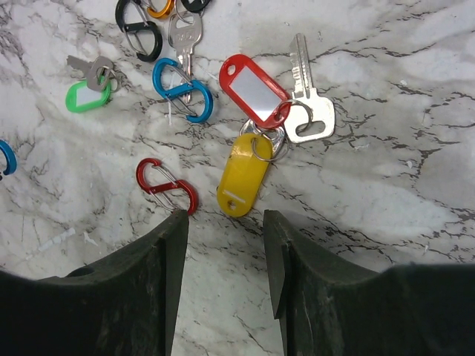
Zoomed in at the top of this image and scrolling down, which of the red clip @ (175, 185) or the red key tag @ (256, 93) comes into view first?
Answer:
the red key tag
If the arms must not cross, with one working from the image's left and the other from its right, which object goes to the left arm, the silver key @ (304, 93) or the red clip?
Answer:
the red clip
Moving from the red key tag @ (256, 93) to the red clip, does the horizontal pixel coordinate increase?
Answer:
no
